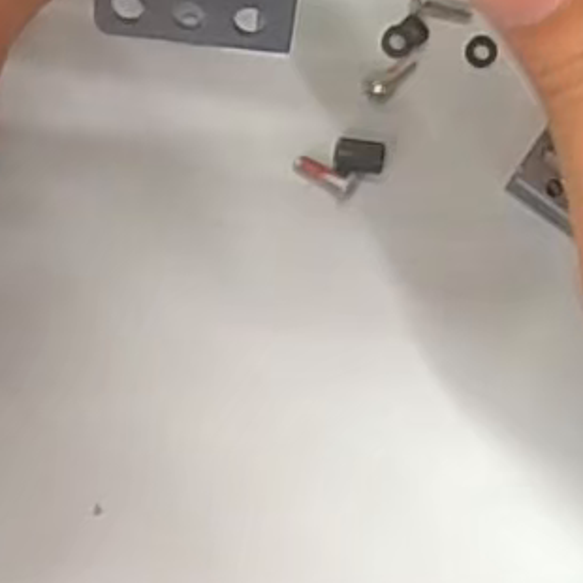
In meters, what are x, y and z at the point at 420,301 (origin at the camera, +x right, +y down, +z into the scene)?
(0.028, 0.002, 0.239)

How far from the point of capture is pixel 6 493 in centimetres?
21.7

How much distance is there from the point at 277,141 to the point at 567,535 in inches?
4.14

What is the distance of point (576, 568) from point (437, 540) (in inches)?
1.22

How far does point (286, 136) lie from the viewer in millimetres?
237

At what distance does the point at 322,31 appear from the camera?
23.9 cm

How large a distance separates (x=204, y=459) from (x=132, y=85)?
0.081 metres

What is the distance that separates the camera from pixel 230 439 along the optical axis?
0.228 m

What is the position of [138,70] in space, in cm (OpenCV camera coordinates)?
(-3.3, -4.7, 23.3)

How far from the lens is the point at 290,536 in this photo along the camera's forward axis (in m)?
0.228

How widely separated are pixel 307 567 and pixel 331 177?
83mm

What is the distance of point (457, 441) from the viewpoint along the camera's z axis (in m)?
0.235

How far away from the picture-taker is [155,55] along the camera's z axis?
234 millimetres

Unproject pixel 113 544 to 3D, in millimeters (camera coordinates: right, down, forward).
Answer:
(-37, 52, 219)

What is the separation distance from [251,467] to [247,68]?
86 millimetres

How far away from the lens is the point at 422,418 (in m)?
0.236

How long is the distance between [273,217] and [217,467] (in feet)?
0.181

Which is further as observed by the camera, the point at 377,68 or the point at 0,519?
the point at 377,68

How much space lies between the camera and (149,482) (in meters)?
0.223

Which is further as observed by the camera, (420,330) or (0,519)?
(420,330)
